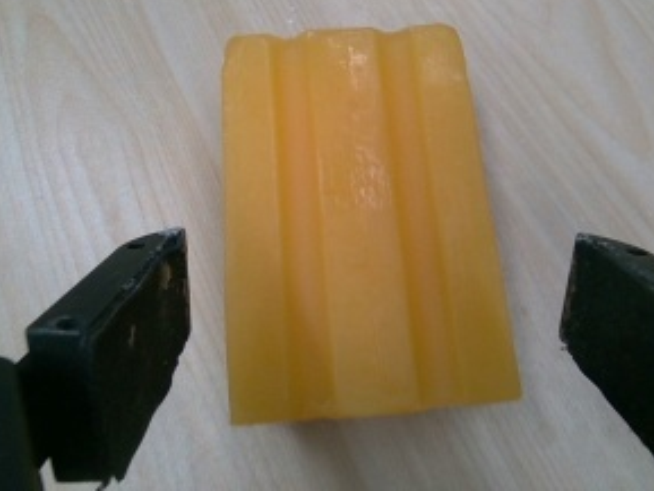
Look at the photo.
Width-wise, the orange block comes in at 3 in.
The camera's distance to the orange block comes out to 5 in.
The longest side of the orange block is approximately 4 in.
